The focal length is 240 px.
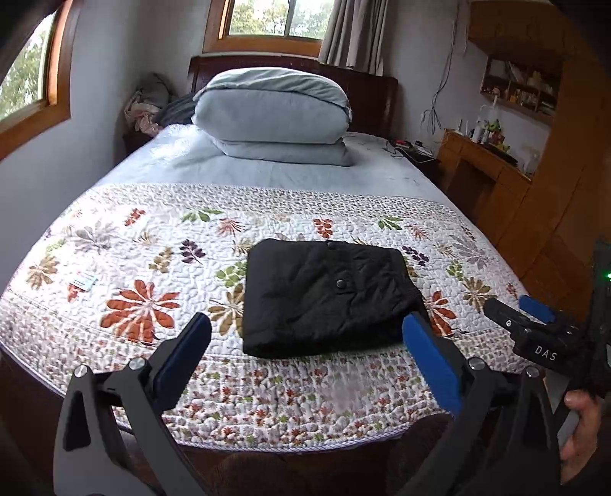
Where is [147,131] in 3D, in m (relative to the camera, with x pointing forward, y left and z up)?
(1.457, 1.346, 1.027)

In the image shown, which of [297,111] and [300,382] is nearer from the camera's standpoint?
[300,382]

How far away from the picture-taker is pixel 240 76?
92.6cm

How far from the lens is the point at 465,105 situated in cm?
179.9

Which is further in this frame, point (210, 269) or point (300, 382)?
point (210, 269)

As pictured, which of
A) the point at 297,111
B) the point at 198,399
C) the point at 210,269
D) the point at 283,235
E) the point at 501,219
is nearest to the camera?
the point at 198,399

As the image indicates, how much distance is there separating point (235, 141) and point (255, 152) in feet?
0.40

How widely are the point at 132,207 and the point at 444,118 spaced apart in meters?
2.79

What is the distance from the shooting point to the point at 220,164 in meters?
1.06

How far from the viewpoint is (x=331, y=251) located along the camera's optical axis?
0.51 m

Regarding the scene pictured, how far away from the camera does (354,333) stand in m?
0.38

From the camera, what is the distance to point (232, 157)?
1144 mm

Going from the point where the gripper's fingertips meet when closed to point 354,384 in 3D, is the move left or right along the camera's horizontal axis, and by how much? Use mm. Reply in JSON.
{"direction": "right", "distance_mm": 87}

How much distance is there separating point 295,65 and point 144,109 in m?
1.34

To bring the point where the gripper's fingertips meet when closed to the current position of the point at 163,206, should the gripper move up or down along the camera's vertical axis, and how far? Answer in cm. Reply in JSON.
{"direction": "up", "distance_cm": 20.0}

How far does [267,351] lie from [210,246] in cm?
37.6

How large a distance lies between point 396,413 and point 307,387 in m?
0.17

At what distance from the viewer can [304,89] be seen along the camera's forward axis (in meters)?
0.98

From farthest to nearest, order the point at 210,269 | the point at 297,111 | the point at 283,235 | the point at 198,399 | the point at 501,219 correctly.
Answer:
1. the point at 501,219
2. the point at 297,111
3. the point at 283,235
4. the point at 210,269
5. the point at 198,399

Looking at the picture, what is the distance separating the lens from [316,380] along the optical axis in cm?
36.8

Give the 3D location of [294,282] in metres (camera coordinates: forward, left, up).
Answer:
(0.446, 0.022, -0.058)

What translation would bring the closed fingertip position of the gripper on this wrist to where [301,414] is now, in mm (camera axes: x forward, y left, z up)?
(186, 8, -228)

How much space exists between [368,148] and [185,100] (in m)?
1.61

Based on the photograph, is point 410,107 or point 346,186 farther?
point 410,107

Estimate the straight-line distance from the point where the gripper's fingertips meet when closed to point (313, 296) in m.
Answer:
0.30

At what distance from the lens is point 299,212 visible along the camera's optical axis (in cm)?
82.5

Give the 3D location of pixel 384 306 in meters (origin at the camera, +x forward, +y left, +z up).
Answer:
(0.418, -0.148, -0.102)
